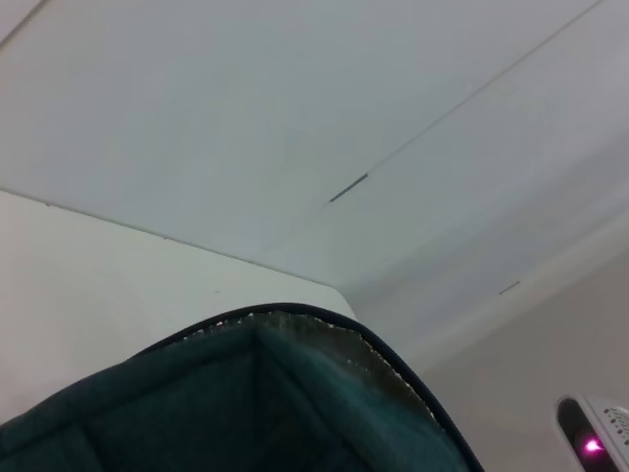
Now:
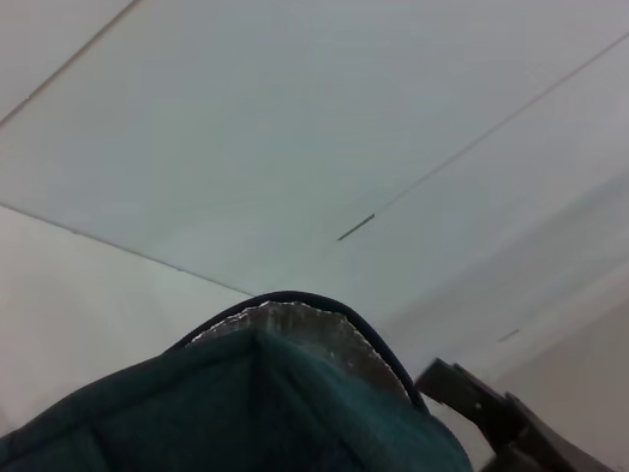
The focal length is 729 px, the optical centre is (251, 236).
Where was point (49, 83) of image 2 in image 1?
[5, 47]
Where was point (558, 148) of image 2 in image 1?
[560, 98]
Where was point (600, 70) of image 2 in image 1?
[606, 15]
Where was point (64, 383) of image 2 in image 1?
[36, 369]
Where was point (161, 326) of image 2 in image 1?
[144, 299]
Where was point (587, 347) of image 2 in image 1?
[588, 297]
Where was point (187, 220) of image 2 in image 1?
[169, 187]
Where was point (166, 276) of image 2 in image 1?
[149, 246]
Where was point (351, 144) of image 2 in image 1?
[340, 102]
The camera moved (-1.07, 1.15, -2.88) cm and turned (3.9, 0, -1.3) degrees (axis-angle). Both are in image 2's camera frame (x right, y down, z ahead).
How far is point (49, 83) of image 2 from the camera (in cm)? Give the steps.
In image 1: (5, 47)
Lens distortion: small
Without the rotation = (5, 47) rotated by (-3.9, 0, 1.3) degrees = (13, 94)
Shift in x = 13 - 49 = -36 px
Pixels from centre = 13 - 251 = -238 px
Depth = (focal length · move right - pixels from centre · move ahead) / shift = (729 · (-1.07) - (-238) · (-2.88)) / (-36) = (-780.03 - 685.44) / (-36) = -1465.47 / (-36) = 40.7 cm
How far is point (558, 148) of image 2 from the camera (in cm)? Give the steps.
In image 1: (560, 98)
Lens distortion: small
Without the rotation = (560, 98) rotated by (-3.9, 0, 1.3) degrees = (559, 156)
Shift in y = 156 - 148 = 8 px, too small to triangulate
Estimated depth ≈ 75.2 cm
